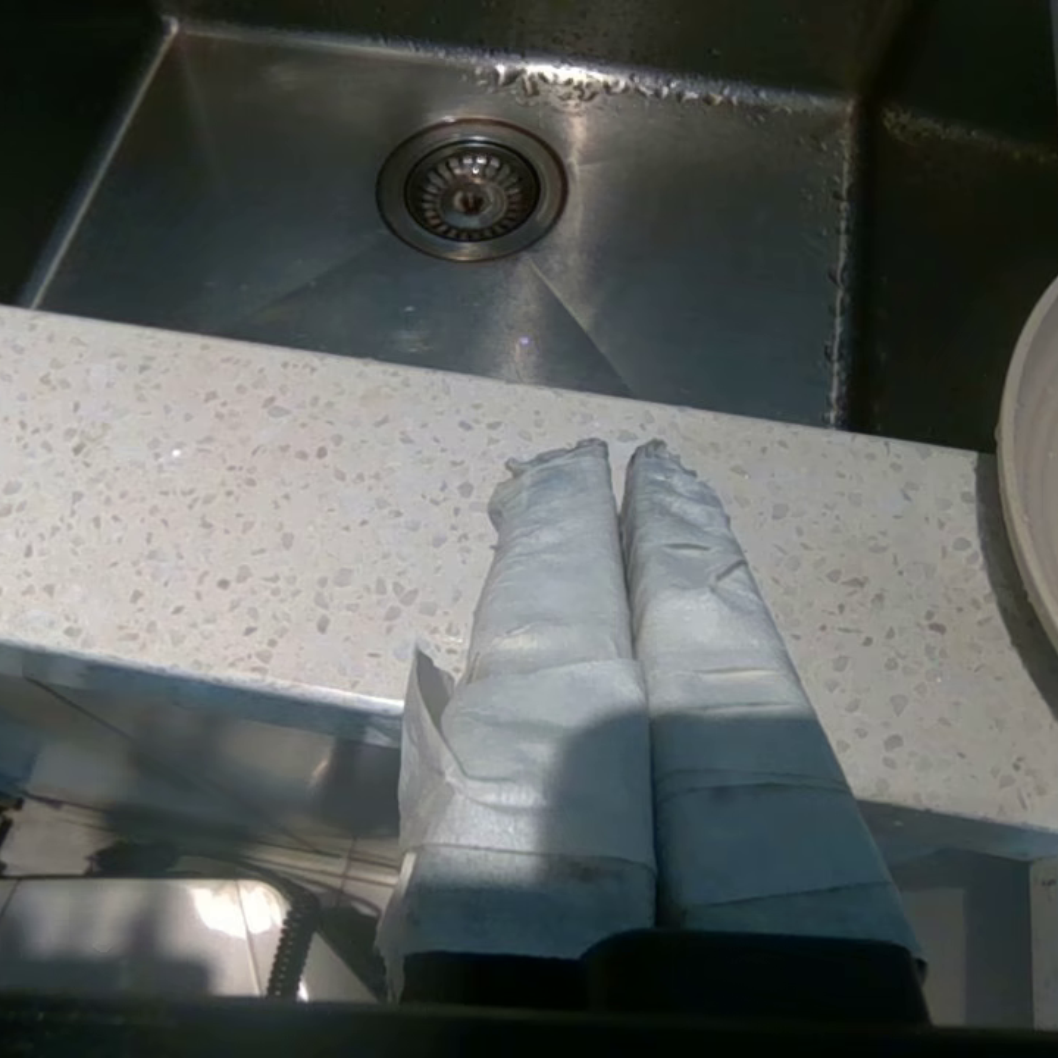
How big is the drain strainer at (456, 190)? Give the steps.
Actual span: about 11.7 cm
Edges: (378, 190), (563, 190)
Apparent span = 563 - 378 = 185 px
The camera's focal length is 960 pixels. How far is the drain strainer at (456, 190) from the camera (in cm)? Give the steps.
Depth = focal length * actual span / apparent span = 960 * 11.7 / 185 = 60.7 cm
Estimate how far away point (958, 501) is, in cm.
25.5
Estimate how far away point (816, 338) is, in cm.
54.6
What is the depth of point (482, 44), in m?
0.635
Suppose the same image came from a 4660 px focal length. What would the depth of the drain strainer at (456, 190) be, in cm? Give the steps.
Depth = focal length * actual span / apparent span = 4660 * 11.7 / 185 = 294.7 cm
